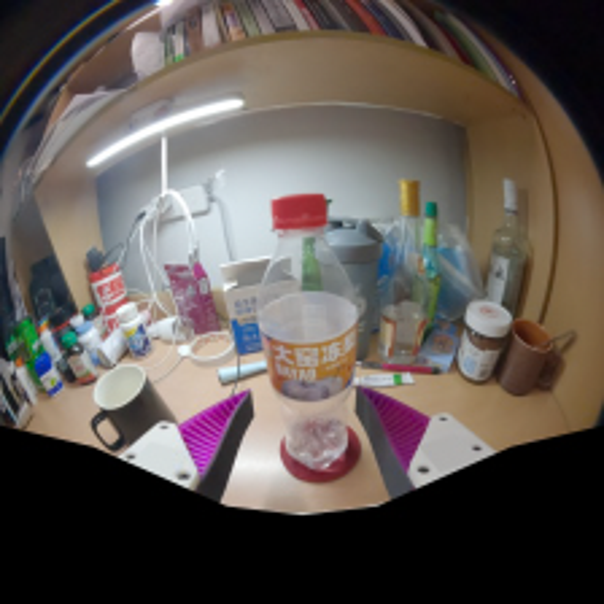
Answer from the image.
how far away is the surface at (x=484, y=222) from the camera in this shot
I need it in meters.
0.415 meters from the camera.
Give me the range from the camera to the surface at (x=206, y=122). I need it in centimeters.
Close to 39.8 centimeters.
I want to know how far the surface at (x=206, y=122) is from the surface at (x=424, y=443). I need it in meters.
Close to 0.643 meters.
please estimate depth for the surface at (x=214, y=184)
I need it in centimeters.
About 53.2 centimeters from the camera.
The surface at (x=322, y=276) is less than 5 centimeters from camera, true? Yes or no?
no
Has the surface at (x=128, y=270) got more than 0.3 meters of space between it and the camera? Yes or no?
yes
